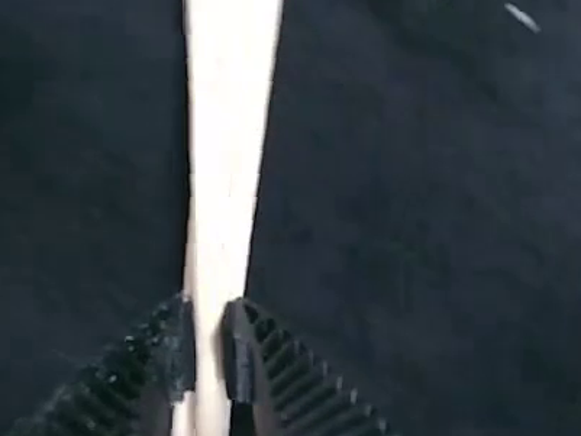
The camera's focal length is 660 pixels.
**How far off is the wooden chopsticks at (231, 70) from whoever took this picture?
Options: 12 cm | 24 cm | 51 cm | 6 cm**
12 cm

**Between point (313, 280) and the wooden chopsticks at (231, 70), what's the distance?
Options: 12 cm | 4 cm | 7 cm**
4 cm

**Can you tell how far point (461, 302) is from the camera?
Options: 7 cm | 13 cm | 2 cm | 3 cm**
13 cm

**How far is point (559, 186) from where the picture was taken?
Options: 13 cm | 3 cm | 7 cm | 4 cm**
13 cm

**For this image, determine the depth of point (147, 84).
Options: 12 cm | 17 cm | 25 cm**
12 cm

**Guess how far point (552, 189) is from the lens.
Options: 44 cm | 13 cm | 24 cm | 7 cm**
13 cm

